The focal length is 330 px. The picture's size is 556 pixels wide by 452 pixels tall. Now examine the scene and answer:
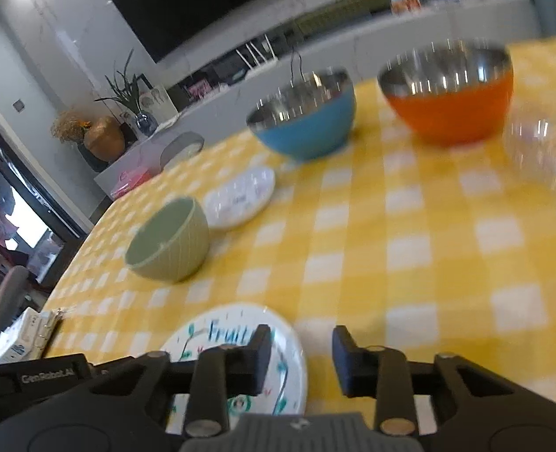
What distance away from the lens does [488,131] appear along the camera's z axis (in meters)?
0.232

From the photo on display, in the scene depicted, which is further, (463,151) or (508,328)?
(463,151)

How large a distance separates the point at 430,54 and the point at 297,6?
156.2 cm

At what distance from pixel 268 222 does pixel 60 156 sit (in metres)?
2.762

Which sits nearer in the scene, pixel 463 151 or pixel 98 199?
pixel 463 151

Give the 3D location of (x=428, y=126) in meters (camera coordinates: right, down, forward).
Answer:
(0.120, -0.084, 0.241)

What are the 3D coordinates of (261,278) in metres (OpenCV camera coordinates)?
(-0.014, 0.042, 0.264)

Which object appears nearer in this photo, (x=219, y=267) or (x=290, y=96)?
(x=219, y=267)

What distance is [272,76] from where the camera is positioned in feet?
5.085

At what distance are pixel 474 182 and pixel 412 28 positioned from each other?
1.391 meters

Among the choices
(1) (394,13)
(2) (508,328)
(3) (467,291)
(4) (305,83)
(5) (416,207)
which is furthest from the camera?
(1) (394,13)

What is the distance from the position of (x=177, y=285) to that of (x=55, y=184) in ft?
8.587

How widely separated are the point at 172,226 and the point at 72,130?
2.454 metres

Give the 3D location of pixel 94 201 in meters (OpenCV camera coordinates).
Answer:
(-1.587, -0.237, 2.544)

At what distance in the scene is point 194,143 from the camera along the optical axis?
5.032ft

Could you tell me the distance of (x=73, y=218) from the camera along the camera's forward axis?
2354mm

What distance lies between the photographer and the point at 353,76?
145.7 cm

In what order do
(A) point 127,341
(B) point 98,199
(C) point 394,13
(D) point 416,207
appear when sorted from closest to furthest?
1. (D) point 416,207
2. (A) point 127,341
3. (C) point 394,13
4. (B) point 98,199

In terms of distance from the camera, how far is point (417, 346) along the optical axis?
6.19 inches

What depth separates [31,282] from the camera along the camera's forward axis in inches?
55.88

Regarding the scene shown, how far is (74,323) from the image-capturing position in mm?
403

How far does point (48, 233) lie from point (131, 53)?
2058mm

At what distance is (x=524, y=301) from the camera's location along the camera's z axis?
13.8 cm
